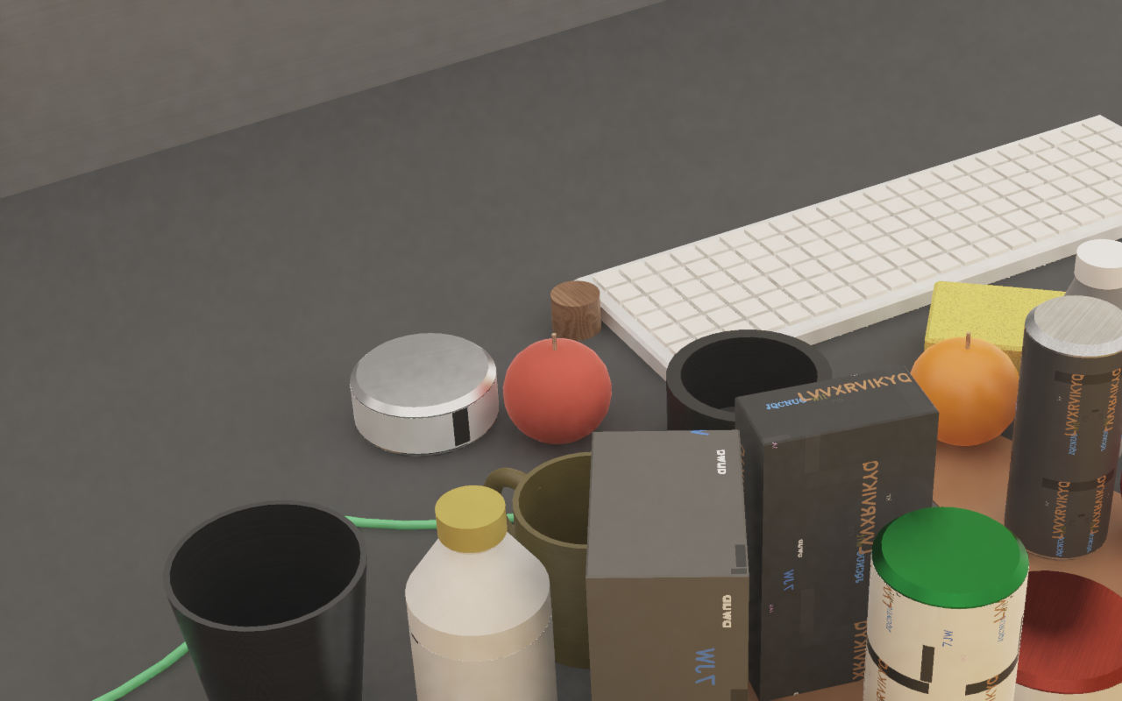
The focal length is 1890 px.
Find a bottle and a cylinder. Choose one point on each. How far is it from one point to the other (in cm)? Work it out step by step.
Bottle: at (479, 608), depth ≈ 80.4 cm
Cylinder: at (576, 310), depth ≈ 116.7 cm
Offset in the image plane ≈ 14.1 cm
Depth offset = 116.7 - 80.4 = 36.3 cm
Distance = √(offset in the image plane² + depth offset²) = √(14.1² + 36.3²) = 38.9 cm
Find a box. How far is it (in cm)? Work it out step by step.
Position in the image: (667, 567)
Edge pixels: (586, 565), (748, 565)
Apparent size = 748 - 586 = 162 px
Actual size ≈ 6.5 cm
Distance from the camera = focal length × actual size / apparent size = 1890 × 6.5 / 162 = 75.8 cm
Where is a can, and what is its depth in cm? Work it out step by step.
Position in the image: (424, 394)
Edge pixels: (352, 402), (497, 387)
Apparent size = √((497 - 352)² + (402 - 387)²) = 146 px
Actual size ≈ 8.3 cm
Distance from the camera = focal length × actual size / apparent size = 1890 × 8.3 / 146 = 107.4 cm
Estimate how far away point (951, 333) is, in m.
1.097
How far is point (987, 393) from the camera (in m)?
1.034
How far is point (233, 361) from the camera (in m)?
1.178
